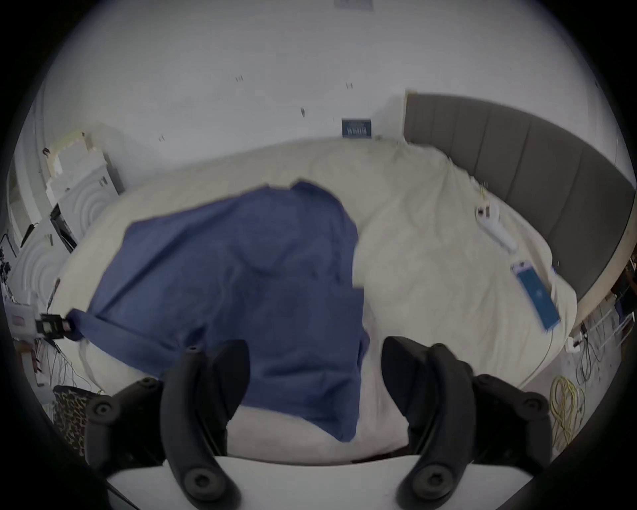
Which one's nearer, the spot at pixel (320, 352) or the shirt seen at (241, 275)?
Going with the spot at pixel (320, 352).
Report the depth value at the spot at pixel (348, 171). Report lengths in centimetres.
Maybe 49.8cm.
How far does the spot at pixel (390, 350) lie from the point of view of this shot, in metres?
About 0.098m.
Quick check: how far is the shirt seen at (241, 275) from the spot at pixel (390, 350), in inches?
Roughly 8.9in in a straight line.
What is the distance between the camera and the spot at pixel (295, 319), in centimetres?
Roughly 20.7cm.
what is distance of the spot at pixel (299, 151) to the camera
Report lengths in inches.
Depth: 28.1in.
